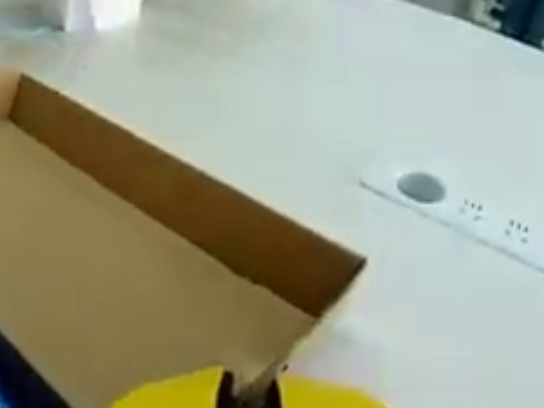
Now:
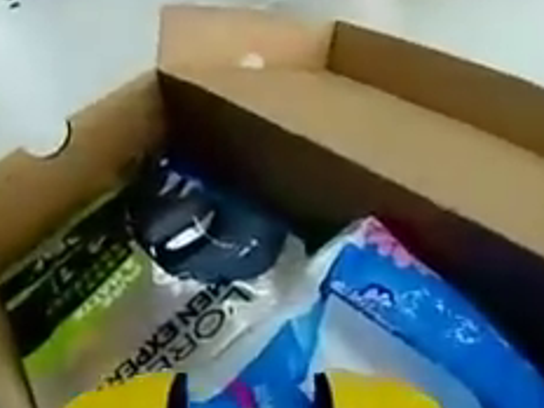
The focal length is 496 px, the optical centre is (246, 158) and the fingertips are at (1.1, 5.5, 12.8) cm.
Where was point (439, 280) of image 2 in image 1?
out of view
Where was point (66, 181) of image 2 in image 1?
out of view
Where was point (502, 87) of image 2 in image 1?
[142, 157]
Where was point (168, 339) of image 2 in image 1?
out of view
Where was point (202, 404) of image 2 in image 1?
out of view
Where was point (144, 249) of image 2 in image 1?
out of view
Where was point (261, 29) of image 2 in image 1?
out of view
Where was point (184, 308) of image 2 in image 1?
out of view
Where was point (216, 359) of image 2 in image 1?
out of view
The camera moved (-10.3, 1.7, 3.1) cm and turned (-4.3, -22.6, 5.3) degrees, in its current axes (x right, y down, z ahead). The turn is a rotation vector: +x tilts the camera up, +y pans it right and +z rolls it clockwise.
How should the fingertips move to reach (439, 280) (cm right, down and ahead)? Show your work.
Match in image 1: out of view, so can't triangulate
Depth by eye ≈ 15.7 cm
Right of the camera ≈ 6.6 cm
Down from the camera ≈ 4.2 cm
From the fingertips = (right, down, depth) - fingertips = (6.6, 4.2, 15.7) - (1.1, 5.5, 12.8) = (5.5, -1.3, 2.9) cm
Would closing now pinch that exact spot? no
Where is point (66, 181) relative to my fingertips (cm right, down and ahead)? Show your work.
Match in image 1: out of view, so can't triangulate
Depth by eye ≈ 26.6 cm
Right of the camera ≈ -10.1 cm
Down from the camera ≈ 1.3 cm
From the fingertips = (right, down, depth) - fingertips = (-10.1, 1.3, 26.6) - (1.1, 5.5, 12.8) = (-11.2, -4.2, 13.8) cm
Would closing now pinch that exact spot? no
